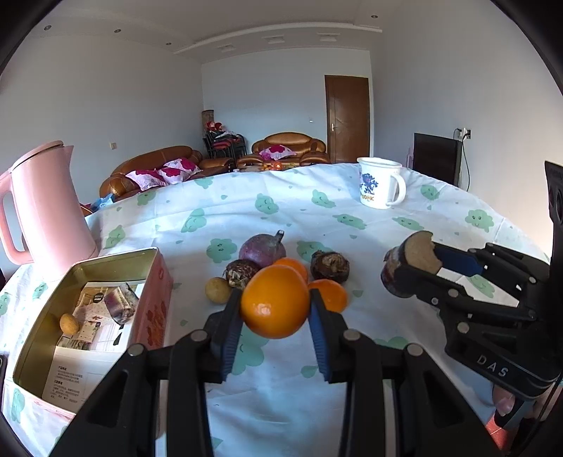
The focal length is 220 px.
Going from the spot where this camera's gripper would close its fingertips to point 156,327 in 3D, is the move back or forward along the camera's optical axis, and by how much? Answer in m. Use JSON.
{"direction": "forward", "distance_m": 0.026}

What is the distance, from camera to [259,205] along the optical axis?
1.406 feet

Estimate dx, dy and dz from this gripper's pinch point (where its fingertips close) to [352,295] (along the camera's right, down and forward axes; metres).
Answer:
(0.079, 0.021, 0.075)

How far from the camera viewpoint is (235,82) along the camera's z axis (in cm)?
355.4

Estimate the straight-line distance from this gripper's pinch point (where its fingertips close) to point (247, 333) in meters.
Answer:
0.066

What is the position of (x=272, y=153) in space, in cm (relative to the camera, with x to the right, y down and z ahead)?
(-5.4, -143.3, 332.8)

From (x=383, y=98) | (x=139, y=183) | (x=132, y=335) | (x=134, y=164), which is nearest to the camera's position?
(x=132, y=335)

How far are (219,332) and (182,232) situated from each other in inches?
12.48

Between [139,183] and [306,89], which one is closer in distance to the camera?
[139,183]

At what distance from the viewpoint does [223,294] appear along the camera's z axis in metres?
0.199

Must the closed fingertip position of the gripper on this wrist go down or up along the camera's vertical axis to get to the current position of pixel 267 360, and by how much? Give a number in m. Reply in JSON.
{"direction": "down", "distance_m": 0.058}

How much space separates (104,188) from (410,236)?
2789 millimetres

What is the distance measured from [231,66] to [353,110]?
106.26 inches

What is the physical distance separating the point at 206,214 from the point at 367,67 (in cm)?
470.6

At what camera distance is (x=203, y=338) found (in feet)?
0.245

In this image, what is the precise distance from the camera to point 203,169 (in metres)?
3.072

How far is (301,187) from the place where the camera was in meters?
0.458

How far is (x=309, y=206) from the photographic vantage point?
1.403 ft

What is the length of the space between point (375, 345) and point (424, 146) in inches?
81.52

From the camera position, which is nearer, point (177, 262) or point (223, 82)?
point (177, 262)

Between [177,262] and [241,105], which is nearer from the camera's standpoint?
[177,262]

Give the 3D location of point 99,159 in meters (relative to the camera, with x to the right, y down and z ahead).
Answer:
(-2.149, -0.986, 1.829)

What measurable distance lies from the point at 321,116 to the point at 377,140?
3.906ft

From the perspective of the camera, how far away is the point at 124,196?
1841 millimetres

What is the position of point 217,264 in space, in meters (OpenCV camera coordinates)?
(-0.074, 0.031, 0.265)

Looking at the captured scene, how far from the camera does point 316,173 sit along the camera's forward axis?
0.482 metres

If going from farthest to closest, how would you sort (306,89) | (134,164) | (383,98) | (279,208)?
(306,89) > (383,98) > (134,164) > (279,208)
